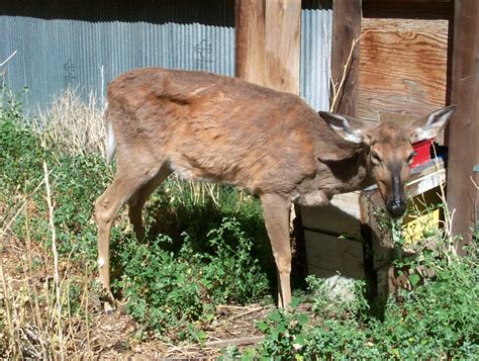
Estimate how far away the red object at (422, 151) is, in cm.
657.4
